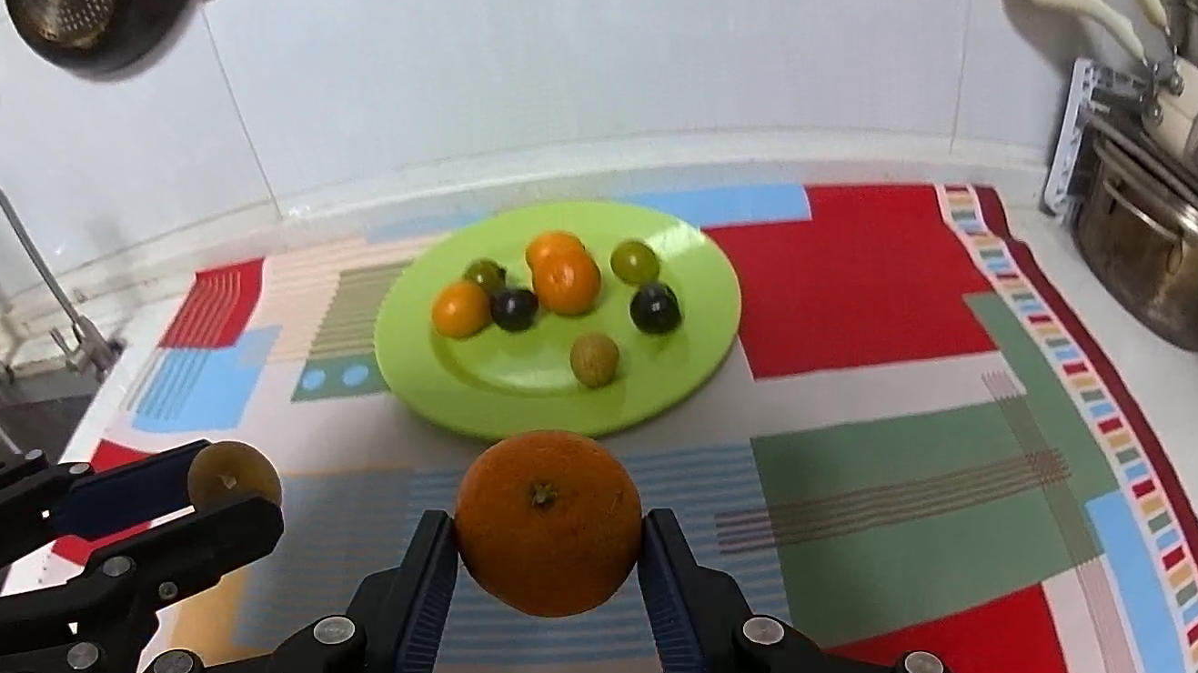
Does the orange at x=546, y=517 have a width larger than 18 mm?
Yes.
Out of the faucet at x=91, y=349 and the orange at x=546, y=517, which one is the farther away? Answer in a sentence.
Of the faucet at x=91, y=349 and the orange at x=546, y=517, the one farther from the camera is the faucet.
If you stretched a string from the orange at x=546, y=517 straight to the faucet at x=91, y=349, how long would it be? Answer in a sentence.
Between the orange at x=546, y=517 and the faucet at x=91, y=349, the distance is 52.8 cm.
